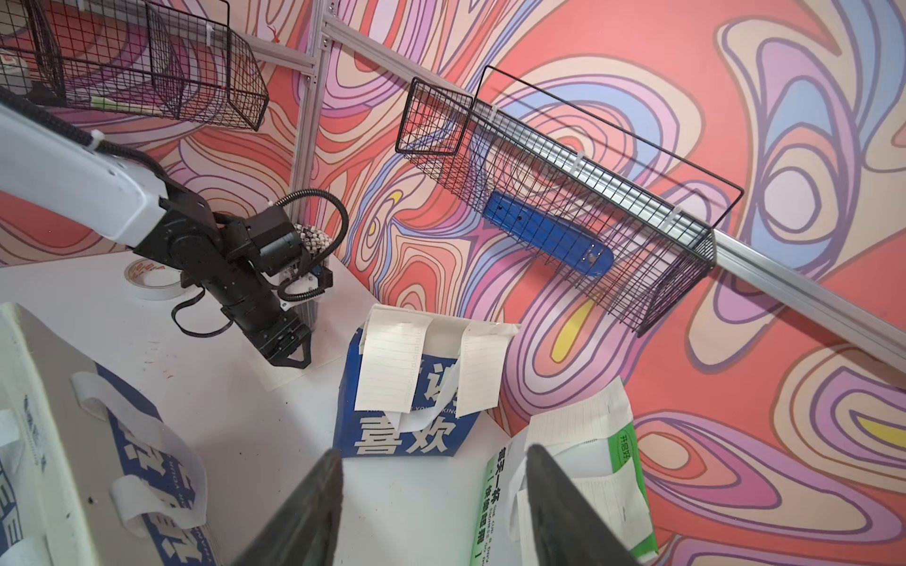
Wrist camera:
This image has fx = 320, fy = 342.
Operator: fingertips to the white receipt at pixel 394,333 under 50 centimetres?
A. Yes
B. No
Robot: A
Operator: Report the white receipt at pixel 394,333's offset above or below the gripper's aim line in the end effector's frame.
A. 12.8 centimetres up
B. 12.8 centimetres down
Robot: B
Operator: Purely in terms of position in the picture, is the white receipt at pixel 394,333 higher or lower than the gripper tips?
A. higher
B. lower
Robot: A
